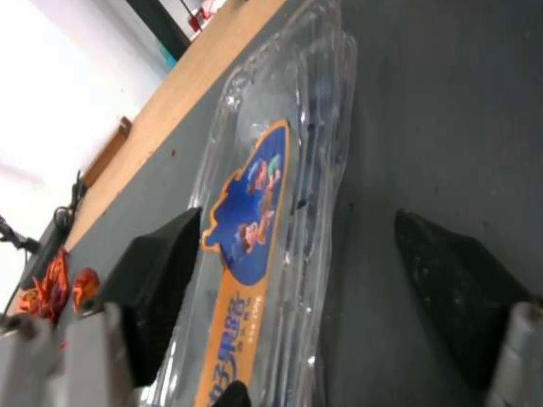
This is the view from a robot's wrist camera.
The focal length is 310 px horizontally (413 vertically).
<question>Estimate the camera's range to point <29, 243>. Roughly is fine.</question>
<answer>25 inches</answer>
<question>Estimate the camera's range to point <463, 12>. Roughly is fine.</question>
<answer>6 inches</answer>
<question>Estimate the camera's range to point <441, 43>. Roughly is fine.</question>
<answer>6 inches</answer>
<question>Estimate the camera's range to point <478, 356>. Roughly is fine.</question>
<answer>3 inches</answer>
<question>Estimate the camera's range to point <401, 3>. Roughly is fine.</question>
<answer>8 inches</answer>
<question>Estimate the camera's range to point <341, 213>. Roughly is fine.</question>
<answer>6 inches</answer>
